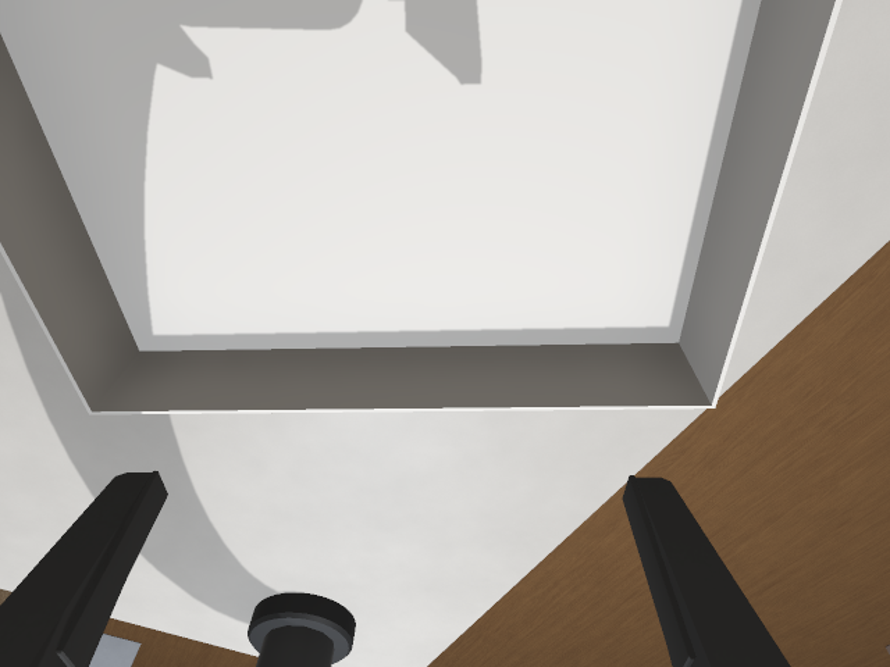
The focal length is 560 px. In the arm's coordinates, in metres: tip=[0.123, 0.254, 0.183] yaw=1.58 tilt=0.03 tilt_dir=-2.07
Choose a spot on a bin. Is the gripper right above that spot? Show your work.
Bin: pixel (397, 196)
Going straight down, the gripper lands at: (434, 182)
Offset right in the picture ~ -0.018 m
Offset up in the picture ~ -0.007 m
Picture right, in the arm's axes = (cos(yaw), sin(yaw)) = (cos(1.58), sin(1.58)) = (-0.009, 1.000)
Picture up, in the arm's axes = (-sin(yaw), cos(yaw)) = (-1.000, -0.009)
Move = offset right * picture right + offset up * picture up = -0.018 * (-0.009, 1.000) + (-0.007) * (-1.000, -0.009) = (0.007, -0.018) m
Goal = tip + move = (0.123, 0.254) + (0.007, -0.018) = (0.130, 0.236) m
Length of the move = sqrt(0.007**2 + (-0.018)**2) = 0.019 m
Lined up (within 0.02 m)? 0.019 < 0.02, so yes
